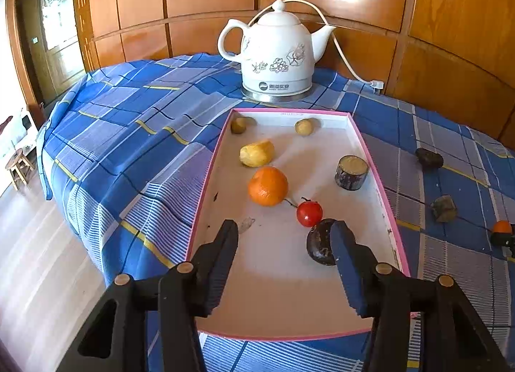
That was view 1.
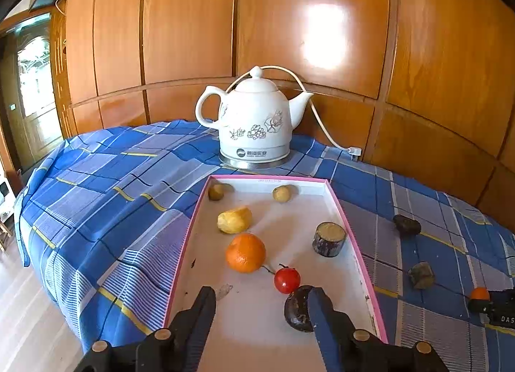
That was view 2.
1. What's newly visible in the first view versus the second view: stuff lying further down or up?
Down.
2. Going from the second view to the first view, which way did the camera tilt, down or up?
Down.
